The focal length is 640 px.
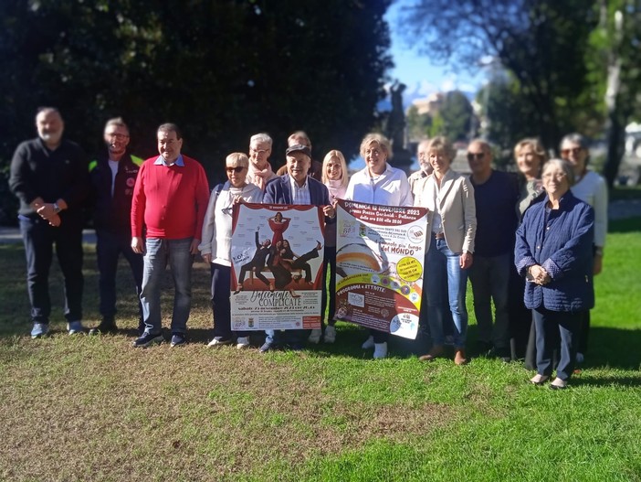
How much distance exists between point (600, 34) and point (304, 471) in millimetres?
30196

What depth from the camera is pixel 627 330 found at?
8281 mm

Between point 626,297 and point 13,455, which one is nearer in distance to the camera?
point 13,455

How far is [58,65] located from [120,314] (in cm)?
632

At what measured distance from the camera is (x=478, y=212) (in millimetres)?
5816

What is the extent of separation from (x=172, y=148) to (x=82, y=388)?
2288 mm

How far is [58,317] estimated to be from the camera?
753 centimetres

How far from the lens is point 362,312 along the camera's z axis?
6.27m

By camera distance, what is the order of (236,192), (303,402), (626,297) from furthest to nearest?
(626,297) > (236,192) > (303,402)

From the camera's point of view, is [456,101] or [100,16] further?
[456,101]

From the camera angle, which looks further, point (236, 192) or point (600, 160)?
point (600, 160)

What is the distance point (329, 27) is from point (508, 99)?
32062 mm

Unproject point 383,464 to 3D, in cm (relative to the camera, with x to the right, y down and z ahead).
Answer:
(41, 146, 419)

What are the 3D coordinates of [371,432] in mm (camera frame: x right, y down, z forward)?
(371, 1396, 4660)

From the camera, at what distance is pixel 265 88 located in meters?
12.5

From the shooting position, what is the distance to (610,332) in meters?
8.11

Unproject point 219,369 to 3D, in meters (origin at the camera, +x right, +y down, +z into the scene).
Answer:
(-0.91, 1.16, 5.76)

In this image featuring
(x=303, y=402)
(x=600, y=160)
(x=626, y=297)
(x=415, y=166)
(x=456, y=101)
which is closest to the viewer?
(x=303, y=402)

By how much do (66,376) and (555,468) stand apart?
13.4ft

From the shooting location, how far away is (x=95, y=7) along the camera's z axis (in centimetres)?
1164

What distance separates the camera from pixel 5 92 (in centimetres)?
1294

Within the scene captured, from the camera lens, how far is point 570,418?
482 centimetres

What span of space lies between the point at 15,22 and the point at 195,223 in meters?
9.11
